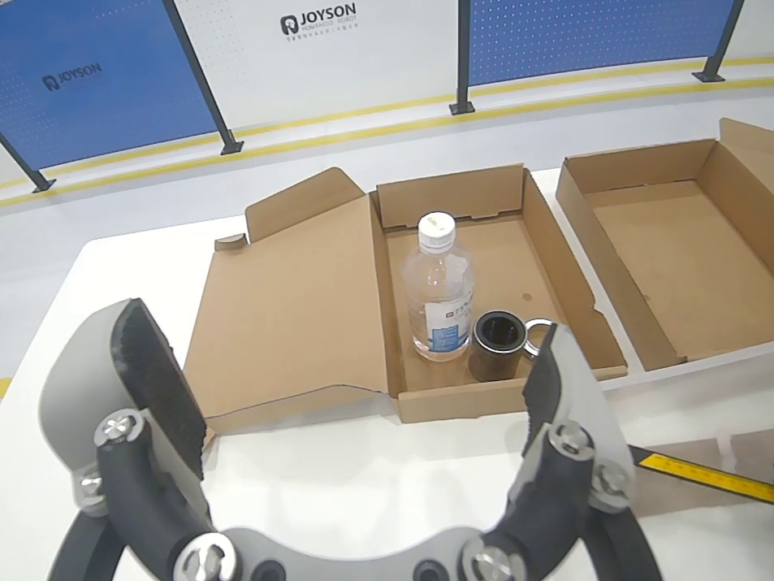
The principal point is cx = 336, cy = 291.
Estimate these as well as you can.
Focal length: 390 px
Q: Roughly where is the bottle relative to the camera, in cm? Use x forward, y left, z up for the axes and give x, y, z.
A: (33.9, -7.7, 3.0)
Q: What is the position of the yellow scale bar in cm, measured from the camera along the axes x forward, y left, z up?
A: (30.9, -30.5, -14.4)
